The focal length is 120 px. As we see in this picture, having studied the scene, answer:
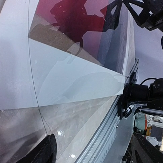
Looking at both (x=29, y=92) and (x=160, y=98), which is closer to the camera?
(x=29, y=92)

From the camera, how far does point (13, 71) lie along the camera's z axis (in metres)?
0.08

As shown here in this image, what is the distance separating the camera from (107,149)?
0.914ft

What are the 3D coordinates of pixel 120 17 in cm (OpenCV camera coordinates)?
(8.7, -14.7, 23.8)

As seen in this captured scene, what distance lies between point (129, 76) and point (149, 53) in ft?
0.63

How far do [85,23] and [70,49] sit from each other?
42mm

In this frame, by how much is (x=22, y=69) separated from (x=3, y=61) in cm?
1.7

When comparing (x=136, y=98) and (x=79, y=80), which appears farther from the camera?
(x=136, y=98)

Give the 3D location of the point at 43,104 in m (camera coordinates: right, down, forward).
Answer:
(-0.034, 0.020, 0.103)

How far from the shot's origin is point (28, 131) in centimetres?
9.1

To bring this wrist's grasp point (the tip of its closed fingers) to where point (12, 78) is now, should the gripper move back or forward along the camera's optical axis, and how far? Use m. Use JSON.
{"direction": "back", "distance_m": 0.018}

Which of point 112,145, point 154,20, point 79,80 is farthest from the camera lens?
point 112,145

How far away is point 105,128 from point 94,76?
0.432 ft

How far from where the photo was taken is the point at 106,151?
0.901ft

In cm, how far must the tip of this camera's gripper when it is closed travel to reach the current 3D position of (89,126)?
9.2

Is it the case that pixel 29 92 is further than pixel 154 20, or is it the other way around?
pixel 154 20

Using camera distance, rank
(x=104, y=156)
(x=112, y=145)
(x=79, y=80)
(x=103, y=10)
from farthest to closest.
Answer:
(x=112, y=145), (x=104, y=156), (x=103, y=10), (x=79, y=80)

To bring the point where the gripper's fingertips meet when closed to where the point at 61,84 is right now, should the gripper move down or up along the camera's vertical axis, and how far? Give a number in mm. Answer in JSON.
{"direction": "up", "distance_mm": 48}

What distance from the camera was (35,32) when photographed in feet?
0.28

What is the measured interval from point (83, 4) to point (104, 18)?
62 mm

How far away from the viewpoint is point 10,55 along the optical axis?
7.2 cm

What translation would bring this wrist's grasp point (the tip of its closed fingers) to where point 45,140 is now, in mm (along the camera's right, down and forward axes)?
(-38, -6, -11)

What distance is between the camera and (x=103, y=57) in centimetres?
18.5

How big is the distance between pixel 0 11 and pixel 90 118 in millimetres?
178

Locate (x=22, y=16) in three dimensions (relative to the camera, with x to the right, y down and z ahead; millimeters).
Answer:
(-44, -48, 73)

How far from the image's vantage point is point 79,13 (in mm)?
122

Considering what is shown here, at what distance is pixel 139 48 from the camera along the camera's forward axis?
0.47m
